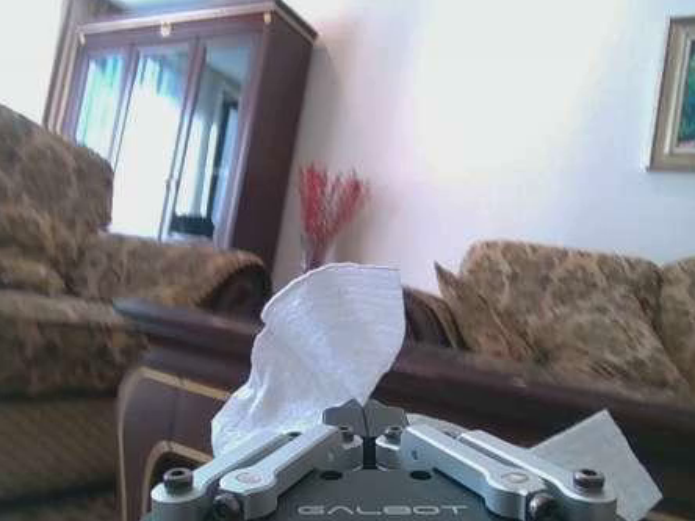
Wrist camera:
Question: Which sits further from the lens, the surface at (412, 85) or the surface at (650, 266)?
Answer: The surface at (412, 85).

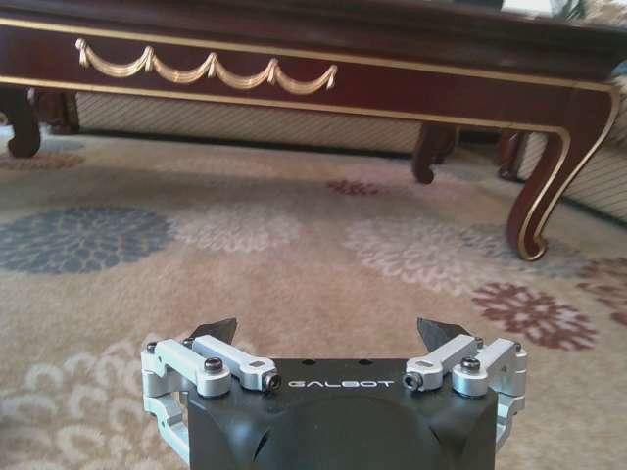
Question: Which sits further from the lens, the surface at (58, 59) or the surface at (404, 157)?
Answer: The surface at (404, 157).

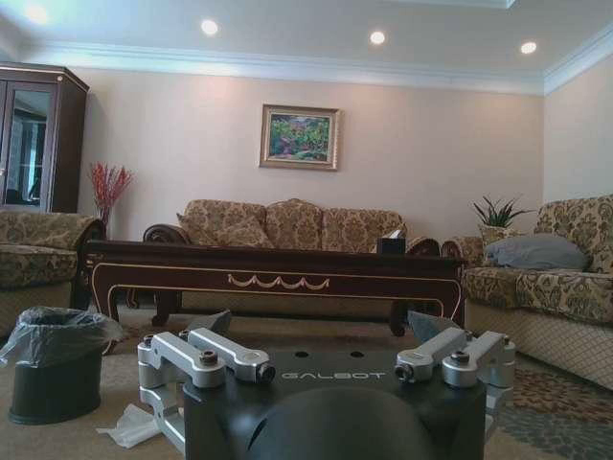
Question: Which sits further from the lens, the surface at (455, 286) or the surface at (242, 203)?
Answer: The surface at (242, 203).

